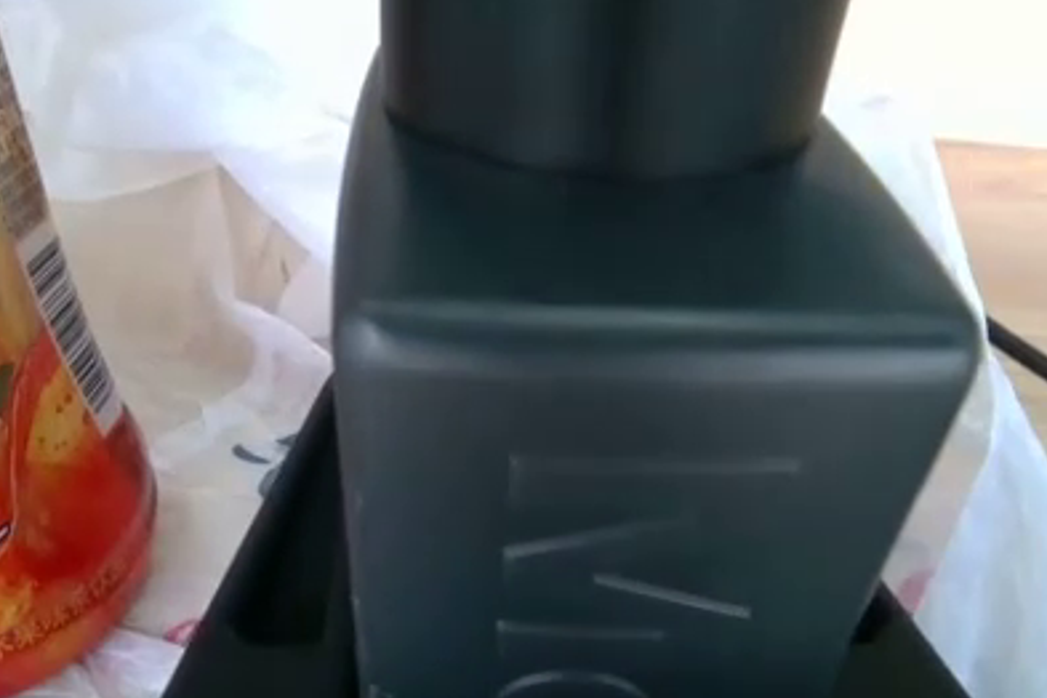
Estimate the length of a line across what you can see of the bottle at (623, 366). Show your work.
Physical span ≈ 3.6 cm
Edge pixels: (337, 366), (973, 366)
Apparent span = 973 − 337 = 636 px
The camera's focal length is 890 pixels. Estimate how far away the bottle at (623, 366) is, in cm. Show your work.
Distance from the camera = focal length × physical span / apparent span = 890 × 3.6 / 636 = 5.0 cm
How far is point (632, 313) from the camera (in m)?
0.050
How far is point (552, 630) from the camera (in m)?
0.063
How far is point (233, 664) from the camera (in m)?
0.079
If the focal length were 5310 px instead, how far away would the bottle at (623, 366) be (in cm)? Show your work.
Distance from the camera = focal length × physical span / apparent span = 5310 × 3.6 / 636 = 30.1 cm
